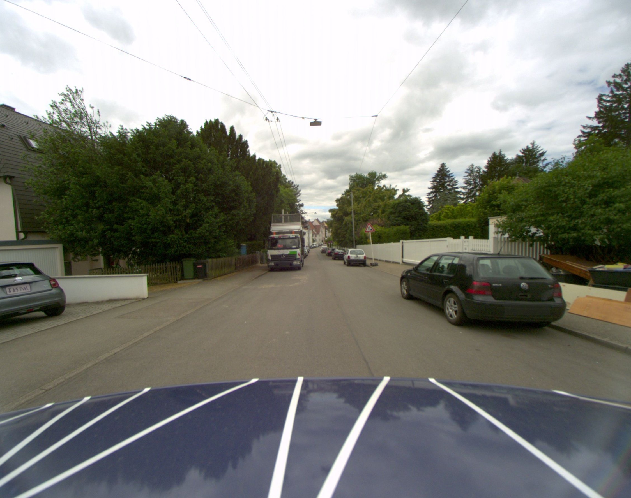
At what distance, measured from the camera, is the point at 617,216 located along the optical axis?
20.4 feet

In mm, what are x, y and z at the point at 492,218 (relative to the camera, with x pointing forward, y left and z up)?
(18924, -12440, 2146)

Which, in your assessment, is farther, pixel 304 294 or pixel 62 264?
pixel 62 264

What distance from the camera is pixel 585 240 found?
707 centimetres

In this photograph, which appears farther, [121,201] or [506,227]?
[121,201]

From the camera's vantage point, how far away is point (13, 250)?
892cm

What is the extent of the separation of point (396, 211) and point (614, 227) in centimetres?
2360

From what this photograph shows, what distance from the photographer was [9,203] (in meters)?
11.9

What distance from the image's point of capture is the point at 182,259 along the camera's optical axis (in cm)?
1287

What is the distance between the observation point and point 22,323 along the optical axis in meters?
6.29

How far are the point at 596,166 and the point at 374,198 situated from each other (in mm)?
34806

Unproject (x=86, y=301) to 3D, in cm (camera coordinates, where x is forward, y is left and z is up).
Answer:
(772, 734, -168)

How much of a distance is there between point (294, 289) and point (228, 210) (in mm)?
6541

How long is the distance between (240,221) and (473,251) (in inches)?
425

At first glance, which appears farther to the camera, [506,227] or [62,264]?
[62,264]

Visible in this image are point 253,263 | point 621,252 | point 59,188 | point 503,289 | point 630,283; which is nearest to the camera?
point 503,289

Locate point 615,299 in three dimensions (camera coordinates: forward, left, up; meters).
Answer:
(5.22, -5.70, -0.97)

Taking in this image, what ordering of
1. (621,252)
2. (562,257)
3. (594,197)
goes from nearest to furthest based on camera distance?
(594,197), (621,252), (562,257)

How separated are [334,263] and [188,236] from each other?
51.8 feet

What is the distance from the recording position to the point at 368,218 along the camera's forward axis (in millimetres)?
38511

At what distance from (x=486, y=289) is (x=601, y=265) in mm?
5960

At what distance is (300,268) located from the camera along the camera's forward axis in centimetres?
1811

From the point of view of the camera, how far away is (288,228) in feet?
64.8
